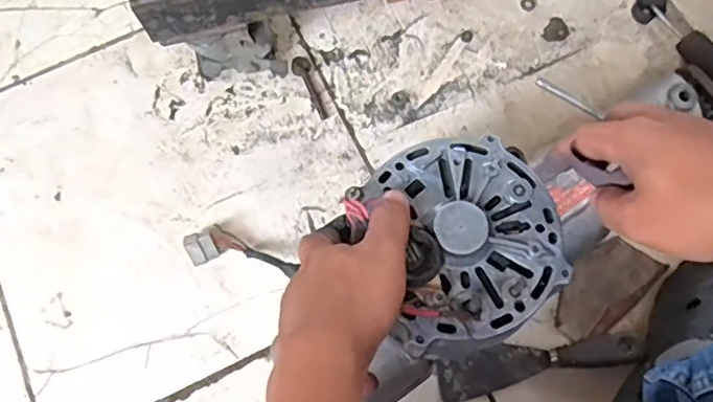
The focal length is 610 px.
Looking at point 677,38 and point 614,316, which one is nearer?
point 614,316

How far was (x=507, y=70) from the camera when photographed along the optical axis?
26.85 inches

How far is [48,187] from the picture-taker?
2.117 feet

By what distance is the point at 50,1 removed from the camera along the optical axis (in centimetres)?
70.1

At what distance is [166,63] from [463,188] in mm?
419

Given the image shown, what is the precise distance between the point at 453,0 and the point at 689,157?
46.9 centimetres

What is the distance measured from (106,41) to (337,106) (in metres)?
0.273

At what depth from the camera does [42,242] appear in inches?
24.60

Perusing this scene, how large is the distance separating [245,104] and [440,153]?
32.4 cm

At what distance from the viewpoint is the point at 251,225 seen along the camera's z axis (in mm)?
636

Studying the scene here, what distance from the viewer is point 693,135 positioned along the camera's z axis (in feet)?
0.967

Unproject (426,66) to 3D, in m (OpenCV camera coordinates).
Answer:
(0.078, -0.150, 0.685)

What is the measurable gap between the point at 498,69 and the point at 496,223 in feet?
1.084

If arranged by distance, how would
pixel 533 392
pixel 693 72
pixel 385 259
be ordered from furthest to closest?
1. pixel 693 72
2. pixel 533 392
3. pixel 385 259

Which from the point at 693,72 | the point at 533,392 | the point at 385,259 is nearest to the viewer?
the point at 385,259

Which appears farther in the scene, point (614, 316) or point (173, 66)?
point (173, 66)

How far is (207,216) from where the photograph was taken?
640 millimetres

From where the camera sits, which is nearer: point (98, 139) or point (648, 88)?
point (648, 88)

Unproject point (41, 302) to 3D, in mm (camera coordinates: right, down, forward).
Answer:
(-315, 101, 612)

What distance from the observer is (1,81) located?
67.4cm

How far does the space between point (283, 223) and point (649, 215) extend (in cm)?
40.3

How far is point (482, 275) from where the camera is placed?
0.389 meters

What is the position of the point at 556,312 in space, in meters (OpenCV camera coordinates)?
(0.198, 0.110, 0.607)
